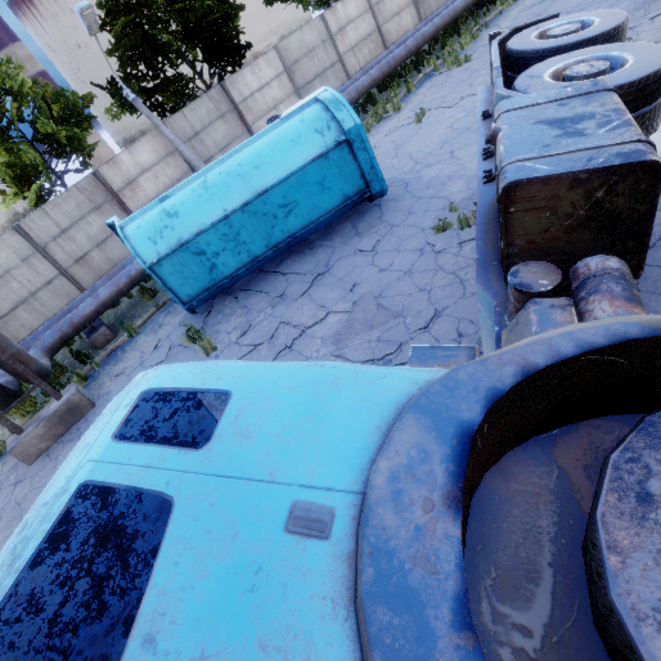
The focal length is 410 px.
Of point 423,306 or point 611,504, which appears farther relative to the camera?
point 423,306

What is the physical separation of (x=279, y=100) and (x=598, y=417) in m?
17.7

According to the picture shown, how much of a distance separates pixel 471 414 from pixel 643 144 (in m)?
1.98

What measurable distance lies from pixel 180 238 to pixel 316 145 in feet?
11.6

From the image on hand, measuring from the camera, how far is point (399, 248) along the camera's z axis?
8266mm

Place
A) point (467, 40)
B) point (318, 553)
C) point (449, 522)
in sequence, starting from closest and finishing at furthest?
point (449, 522)
point (318, 553)
point (467, 40)

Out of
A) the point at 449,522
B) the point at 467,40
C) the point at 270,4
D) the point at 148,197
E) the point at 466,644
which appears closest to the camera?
the point at 466,644

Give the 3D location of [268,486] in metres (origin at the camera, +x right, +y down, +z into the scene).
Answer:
(-0.25, 0.62, 1.68)

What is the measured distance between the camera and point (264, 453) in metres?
1.79

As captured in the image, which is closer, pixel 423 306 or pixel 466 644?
pixel 466 644

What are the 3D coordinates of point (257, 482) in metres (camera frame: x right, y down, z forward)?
(-0.30, 0.61, 1.71)

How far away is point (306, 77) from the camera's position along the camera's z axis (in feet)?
55.1

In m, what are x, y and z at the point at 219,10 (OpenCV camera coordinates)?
(-5.05, -14.49, 17.39)

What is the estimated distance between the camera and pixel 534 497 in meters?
1.83

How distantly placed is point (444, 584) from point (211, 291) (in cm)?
897

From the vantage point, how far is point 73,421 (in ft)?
30.7

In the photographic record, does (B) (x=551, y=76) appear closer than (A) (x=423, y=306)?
Yes

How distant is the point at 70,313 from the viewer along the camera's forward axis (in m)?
11.8

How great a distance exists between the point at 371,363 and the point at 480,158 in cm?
324

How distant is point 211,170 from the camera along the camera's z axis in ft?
29.3

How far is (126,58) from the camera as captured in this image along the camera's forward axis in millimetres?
15251

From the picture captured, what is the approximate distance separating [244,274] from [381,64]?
11.5m

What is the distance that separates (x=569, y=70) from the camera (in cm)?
394
